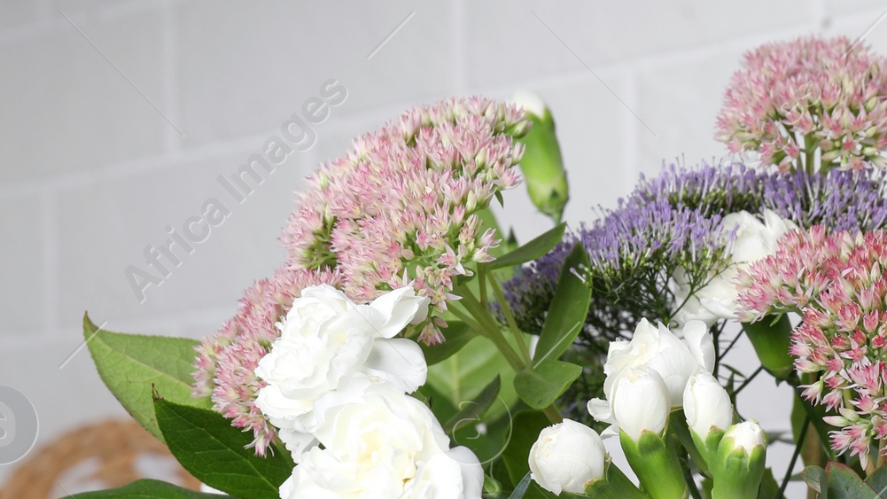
How far does the purple flower cluster near (694, 237) extend at its longest?
Answer:
around 117 mm
longest dimension the pink sedum flower near (377, 235)
Answer:
around 123 mm
